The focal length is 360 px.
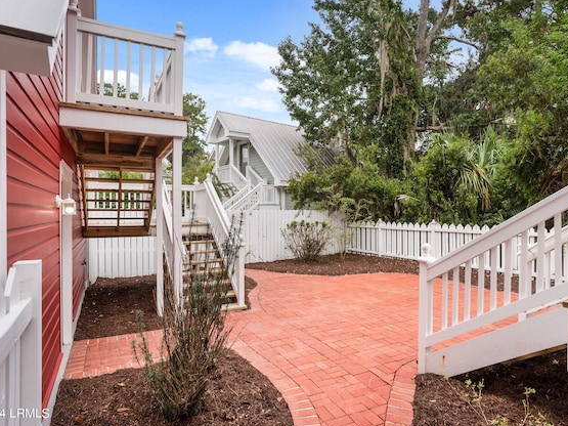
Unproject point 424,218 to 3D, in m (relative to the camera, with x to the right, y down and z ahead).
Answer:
(3.76, 0.15, 9.52)

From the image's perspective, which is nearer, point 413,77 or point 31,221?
point 31,221

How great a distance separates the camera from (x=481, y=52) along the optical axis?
1527 cm

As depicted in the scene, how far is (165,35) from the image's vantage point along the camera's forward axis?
470cm

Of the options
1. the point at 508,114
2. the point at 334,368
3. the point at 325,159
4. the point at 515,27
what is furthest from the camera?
the point at 325,159

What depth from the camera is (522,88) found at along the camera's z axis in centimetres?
779

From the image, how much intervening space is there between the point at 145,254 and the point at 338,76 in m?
9.57

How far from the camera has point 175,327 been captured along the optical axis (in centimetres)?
268

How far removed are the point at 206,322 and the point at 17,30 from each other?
2141 millimetres

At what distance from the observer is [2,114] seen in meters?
1.80

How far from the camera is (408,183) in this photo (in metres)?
10.6

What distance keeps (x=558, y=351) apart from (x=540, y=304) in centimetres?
128

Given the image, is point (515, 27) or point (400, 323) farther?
point (515, 27)

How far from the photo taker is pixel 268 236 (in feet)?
34.4

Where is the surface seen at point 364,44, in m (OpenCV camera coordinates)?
(3.11, -6.45, 13.73)

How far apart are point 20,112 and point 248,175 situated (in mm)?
13348

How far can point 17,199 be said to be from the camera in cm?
218

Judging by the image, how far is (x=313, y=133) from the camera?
14.2 meters

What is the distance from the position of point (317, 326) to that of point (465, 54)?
1665 cm

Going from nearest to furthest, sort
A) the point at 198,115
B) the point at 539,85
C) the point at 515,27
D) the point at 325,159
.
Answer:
1. the point at 539,85
2. the point at 515,27
3. the point at 325,159
4. the point at 198,115

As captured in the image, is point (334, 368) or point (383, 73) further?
point (383, 73)

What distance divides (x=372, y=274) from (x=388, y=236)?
226 cm

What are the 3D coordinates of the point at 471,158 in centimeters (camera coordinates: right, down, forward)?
(495, -144, 935)
